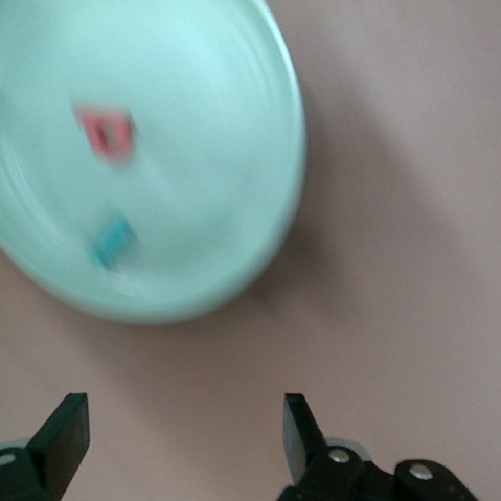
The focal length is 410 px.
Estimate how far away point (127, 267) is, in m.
0.25
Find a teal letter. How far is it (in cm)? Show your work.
Pixel: (112, 240)
Opposite edges: (103, 232), (124, 251)
Span in the image = √((124 − 103)² + (251 − 232)²) = 28 px
Physical span ≈ 1.8 cm
Distance from the camera = focal length × physical span ÷ span in the image = 410 × 1.8 ÷ 28 = 26.4 cm
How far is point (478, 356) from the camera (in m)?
0.23
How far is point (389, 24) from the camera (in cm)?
18.4
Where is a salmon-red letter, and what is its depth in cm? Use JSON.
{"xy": [106, 131], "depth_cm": 23.0}
